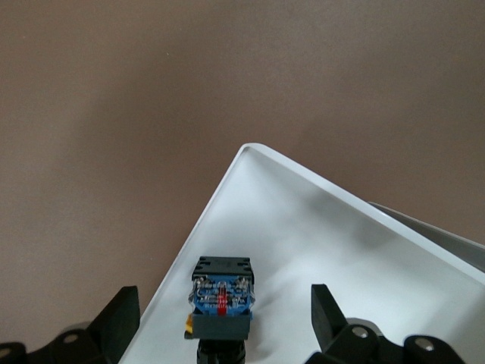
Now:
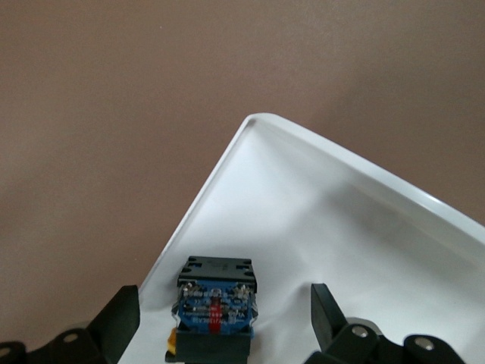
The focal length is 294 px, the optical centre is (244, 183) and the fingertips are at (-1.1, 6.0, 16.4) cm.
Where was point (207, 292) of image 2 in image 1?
[215, 284]
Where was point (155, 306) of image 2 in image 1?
[175, 296]
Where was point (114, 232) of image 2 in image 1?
[132, 234]
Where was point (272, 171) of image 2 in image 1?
[263, 187]
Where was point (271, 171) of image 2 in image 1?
[262, 187]
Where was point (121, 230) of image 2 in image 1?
[138, 233]
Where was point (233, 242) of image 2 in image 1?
[234, 242]
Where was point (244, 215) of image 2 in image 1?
[242, 221]
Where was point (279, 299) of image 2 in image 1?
[272, 287]
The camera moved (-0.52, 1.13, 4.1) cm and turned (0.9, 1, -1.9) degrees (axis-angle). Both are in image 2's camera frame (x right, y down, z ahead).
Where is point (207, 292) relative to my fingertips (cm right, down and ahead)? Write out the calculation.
Match in image 1: (215, 284)
Lens distortion: small
With the camera's turn undone = (215, 284) rotated by (-0.9, -1, 1.9) degrees = (206, 288)
Shift in y = 288 - 292 = -4 px, too small to triangulate
Depth by eye: about 12.9 cm
Right of the camera = (x - centre x) * depth / focal length = (207 - 244) * 12.9 / 294 = -1.6 cm
Down from the camera = (y - centre y) * depth / focal length = (292 - 183) * 12.9 / 294 = 4.8 cm
Offset = (right, down, depth) - fingertips = (-1.6, 4.8, 12.9) - (-1.1, 6.0, 16.4) = (-0.5, -1.2, -3.5) cm
Between the fingers? maybe
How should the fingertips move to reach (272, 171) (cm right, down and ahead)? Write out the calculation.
Match in image 1: (263, 187)
Lens distortion: small
With the camera's turn undone = (263, 187) rotated by (-0.9, -1, 1.9) degrees = (258, 192)
Shift in y = 192 - 171 = 21 px
Pixels from centre = 192 - 183 = 9 px
Depth = (focal length * move down - pixels from centre * move ahead) / shift = (294 * 1.13 - 9 * 4.1) / 21 = (332.22 - 36.9) / 21 = 295.32 / 21 = 14.1 cm
Right of the camera = (x - centre x) * depth / focal length = (272 - 244) * 14.1 / 294 = 1.3 cm
Down from the camera = (y - centre y) * depth / focal length = (171 - 183) * 14.1 / 294 = -0.6 cm
Offset = (right, down, depth) - fingertips = (1.3, -0.6, 14.1) - (-1.1, 6.0, 16.4) = (2.4, -6.6, -2.3) cm
Between the fingers? no
